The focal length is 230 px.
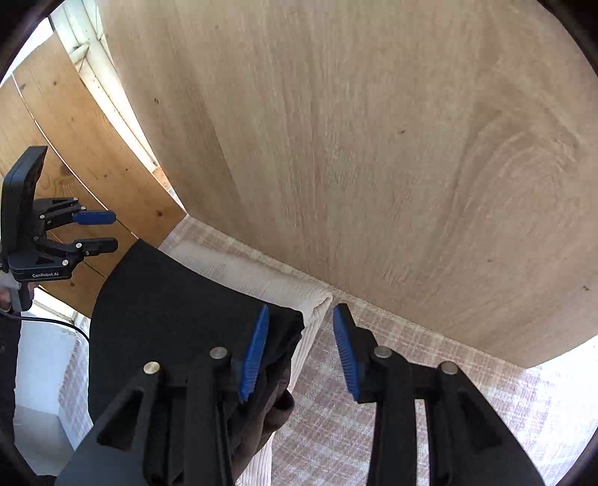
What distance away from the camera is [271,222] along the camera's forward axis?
0.20 m

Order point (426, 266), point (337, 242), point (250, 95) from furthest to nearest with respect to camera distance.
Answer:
point (337, 242), point (426, 266), point (250, 95)

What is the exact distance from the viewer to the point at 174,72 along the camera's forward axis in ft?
0.35

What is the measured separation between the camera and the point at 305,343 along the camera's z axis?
205 mm

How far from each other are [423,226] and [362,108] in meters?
0.07

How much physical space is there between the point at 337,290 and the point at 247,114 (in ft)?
0.57

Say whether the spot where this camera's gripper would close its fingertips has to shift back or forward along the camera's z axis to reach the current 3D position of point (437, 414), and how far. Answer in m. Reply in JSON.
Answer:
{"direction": "back", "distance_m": 0.081}

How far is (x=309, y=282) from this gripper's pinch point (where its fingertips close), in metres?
0.10

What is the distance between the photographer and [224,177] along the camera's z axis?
7.24 inches

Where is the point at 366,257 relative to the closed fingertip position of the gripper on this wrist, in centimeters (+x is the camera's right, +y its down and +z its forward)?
(4.6, -3.2, 3.0)

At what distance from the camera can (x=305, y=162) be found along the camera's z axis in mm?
123

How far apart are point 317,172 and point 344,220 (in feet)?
0.12

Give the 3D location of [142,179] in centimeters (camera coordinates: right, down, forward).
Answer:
(-22.2, -10.2, 25.9)

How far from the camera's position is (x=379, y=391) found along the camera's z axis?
61 mm

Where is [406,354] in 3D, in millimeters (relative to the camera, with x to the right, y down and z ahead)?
(98, 94, 180)

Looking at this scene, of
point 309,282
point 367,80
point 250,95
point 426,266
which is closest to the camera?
point 367,80

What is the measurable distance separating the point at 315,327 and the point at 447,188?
16.9 centimetres

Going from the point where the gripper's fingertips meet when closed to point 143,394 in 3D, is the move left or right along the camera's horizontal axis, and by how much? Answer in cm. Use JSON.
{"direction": "left", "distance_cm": 5.2}

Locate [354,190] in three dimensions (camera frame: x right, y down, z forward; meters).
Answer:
(0.029, -0.033, 0.119)

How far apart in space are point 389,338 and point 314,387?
0.08 metres

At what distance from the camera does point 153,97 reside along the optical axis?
13.9cm

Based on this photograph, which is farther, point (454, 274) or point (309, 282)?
point (309, 282)

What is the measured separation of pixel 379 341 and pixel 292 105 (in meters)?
0.20

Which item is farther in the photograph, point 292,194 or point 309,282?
point 309,282

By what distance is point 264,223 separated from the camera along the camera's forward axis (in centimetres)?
20.8

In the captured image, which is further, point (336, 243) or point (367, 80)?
point (336, 243)

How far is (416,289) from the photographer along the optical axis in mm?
153
